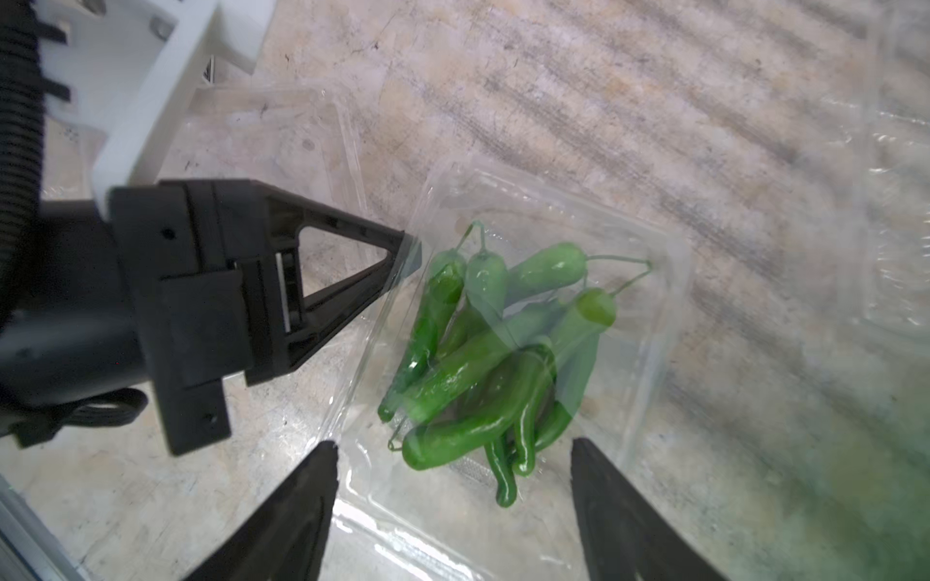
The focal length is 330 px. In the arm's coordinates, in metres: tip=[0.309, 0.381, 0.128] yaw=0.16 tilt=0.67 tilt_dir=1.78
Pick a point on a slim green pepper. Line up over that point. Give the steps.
Slim green pepper: at (470, 364)
Spot straight below the gripper: (460, 420)
Offset right in the picture ≈ 0.004 m
Offset up in the picture ≈ 0.025 m
Picture right, in the arm's axes = (cos(yaw), sin(yaw)) = (cos(0.16), sin(0.16)) = (0.987, 0.159)
Picture up, in the arm's axes = (-sin(yaw), cos(yaw)) = (-0.159, 0.987)
Move = offset right × picture right + offset up × picture up = 0.004 × (0.987, 0.159) + 0.025 × (-0.159, 0.987) = (0.000, 0.025) m
Target = tip + move = (0.309, 0.381) + (0.000, 0.025) = (0.309, 0.406) m
Distance to move = √(0.000² + 0.025²) = 0.025 m
Lined up already (within 0.02 m)? 0.025 ≥ 0.02, so no
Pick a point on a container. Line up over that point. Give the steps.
Container: at (427, 519)
Spot straight below the gripper: (460, 420)
Offset right in the picture ≈ -0.021 m
Offset up in the picture ≈ -0.063 m
Picture right, in the arm's axes = (cos(yaw), sin(yaw)) = (cos(0.16), sin(0.16)) = (0.987, 0.159)
Picture up, in the arm's axes = (-sin(yaw), cos(yaw)) = (-0.159, 0.987)
Move = offset right × picture right + offset up × picture up = -0.021 × (0.987, 0.159) + (-0.063) × (-0.159, 0.987) = (-0.011, -0.066) m
Target = tip + move = (0.309, 0.381) + (-0.011, -0.066) = (0.298, 0.315) m
Distance to move = √((-0.011)² + (-0.066)²) = 0.067 m
Lined up already (within 0.02 m)? 0.067 ≥ 0.02, so no
